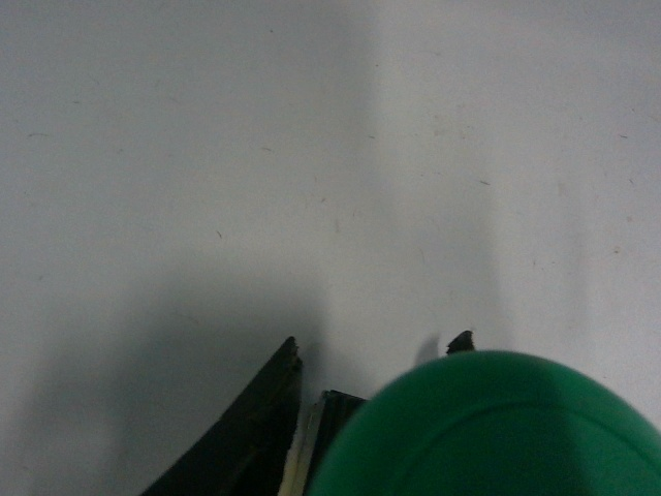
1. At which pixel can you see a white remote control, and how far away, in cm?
I don't see any white remote control in this image.
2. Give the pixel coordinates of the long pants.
I can't see the long pants here.
